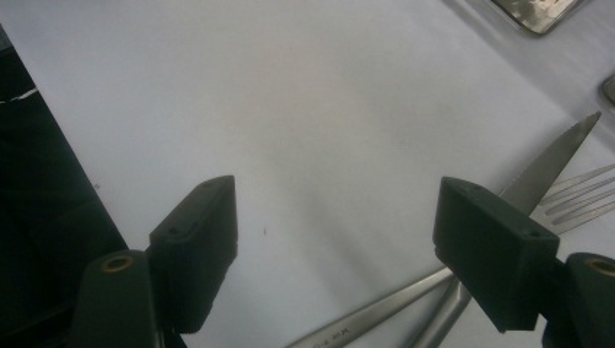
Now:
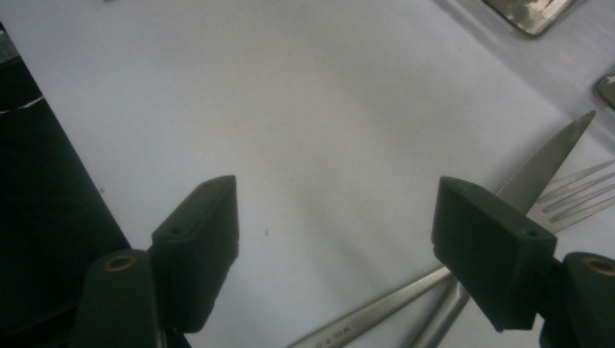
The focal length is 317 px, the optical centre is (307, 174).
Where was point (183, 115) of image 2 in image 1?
[181, 110]
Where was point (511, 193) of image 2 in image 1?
[514, 194]
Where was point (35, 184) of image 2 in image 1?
[29, 179]
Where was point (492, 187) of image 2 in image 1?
[495, 188]
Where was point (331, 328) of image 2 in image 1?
[330, 329]
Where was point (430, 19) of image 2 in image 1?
[434, 16]
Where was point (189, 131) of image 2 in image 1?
[187, 127]
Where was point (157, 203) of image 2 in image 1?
[154, 200]
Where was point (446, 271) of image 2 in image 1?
[447, 273]
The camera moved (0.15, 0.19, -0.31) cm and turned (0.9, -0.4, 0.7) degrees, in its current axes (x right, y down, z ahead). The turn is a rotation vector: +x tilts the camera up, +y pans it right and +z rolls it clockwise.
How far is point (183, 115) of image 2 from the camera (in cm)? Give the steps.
In image 1: (181, 110)
Lens distortion: small
Corrected for the turn = (181, 110) rotated by (-0.9, 0.4, -0.7) degrees = (183, 117)
Shift in y = 117 - 115 = 2 px, too small to triangulate
Estimated depth ≈ 19.1 cm
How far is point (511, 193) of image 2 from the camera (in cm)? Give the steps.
In image 1: (514, 194)
Lens distortion: small
Corrected for the turn = (514, 194) rotated by (-0.9, 0.4, -0.7) degrees = (518, 197)
Shift in x = 518 - 511 = 7 px, too small to triangulate
Estimated depth ≈ 16.3 cm
